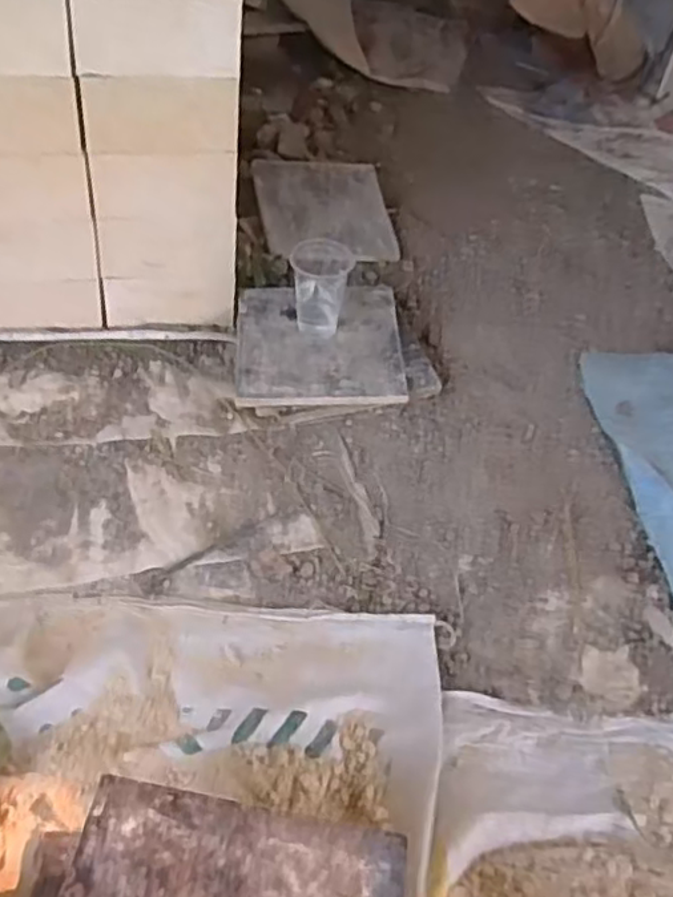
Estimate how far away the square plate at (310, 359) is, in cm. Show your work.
Edges: (235, 347), (401, 347)
Real size ~ 24.7 cm
Size in the image = 401 - 235 = 166 px
Focal length ~ 790 px
Depth = focal length * real size / size in the image = 790 * 24.7 / 166 = 117.5 cm
